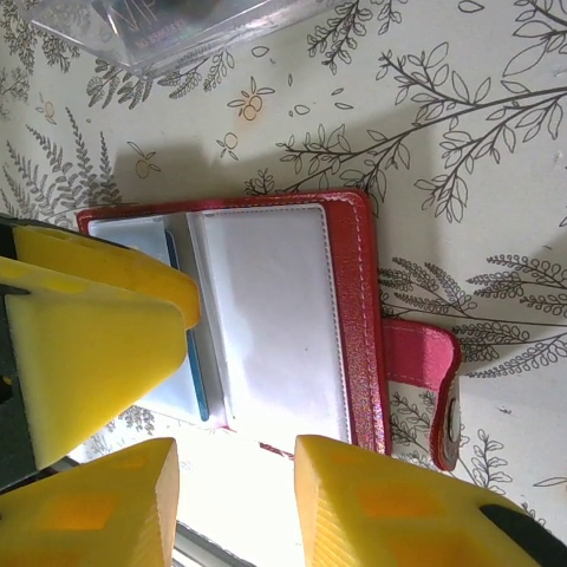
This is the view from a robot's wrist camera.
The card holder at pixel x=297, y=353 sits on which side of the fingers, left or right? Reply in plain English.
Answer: right
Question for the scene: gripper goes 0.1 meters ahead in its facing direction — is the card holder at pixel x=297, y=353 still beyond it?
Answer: no
